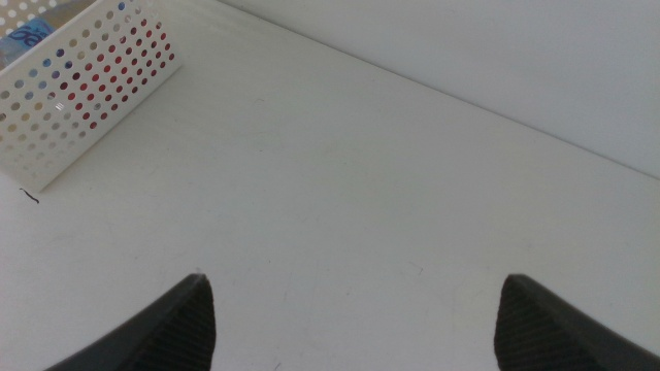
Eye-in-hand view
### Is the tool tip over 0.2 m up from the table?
Yep.

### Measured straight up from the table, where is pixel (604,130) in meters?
0.035 m.

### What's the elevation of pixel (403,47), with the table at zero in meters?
0.043 m.

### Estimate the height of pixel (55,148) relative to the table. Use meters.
0.034 m.

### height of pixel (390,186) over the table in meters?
0.000 m.

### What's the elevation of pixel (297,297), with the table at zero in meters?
0.000 m.

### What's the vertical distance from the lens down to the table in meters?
0.410 m.

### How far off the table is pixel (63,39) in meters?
0.129 m.

